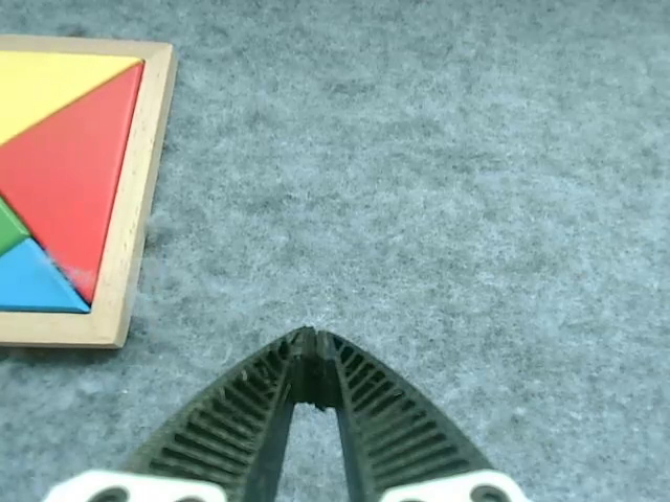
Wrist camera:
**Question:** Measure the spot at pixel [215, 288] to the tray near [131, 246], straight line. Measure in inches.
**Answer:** ~1.2 inches

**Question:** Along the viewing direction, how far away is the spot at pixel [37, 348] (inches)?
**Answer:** ~5.9 inches

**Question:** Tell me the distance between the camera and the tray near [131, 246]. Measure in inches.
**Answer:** ~6.2 inches

